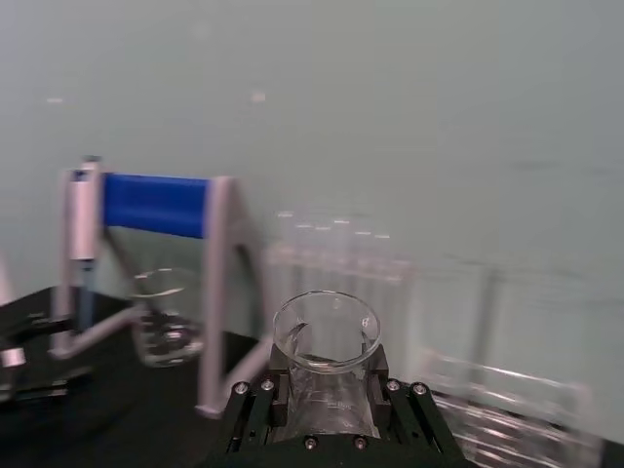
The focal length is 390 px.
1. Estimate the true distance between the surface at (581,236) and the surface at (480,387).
197mm.
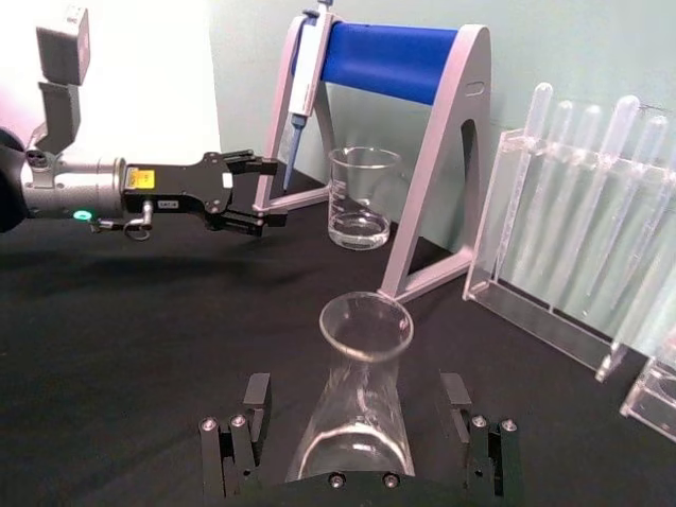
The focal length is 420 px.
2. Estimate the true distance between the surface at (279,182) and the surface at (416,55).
369mm.
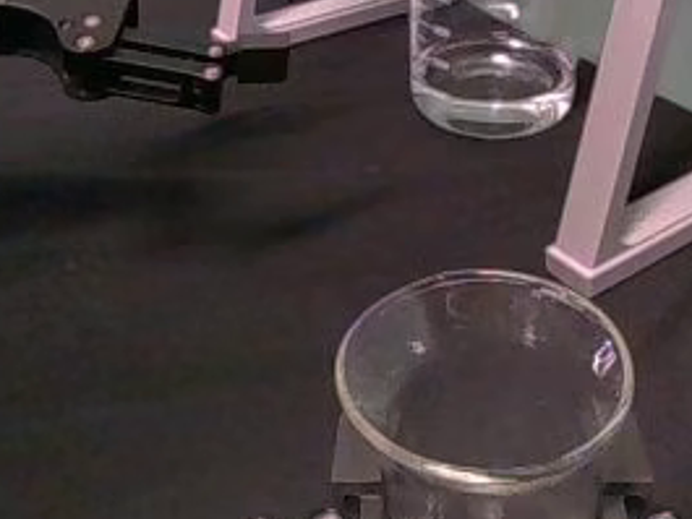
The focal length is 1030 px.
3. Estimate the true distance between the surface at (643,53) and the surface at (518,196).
119mm.
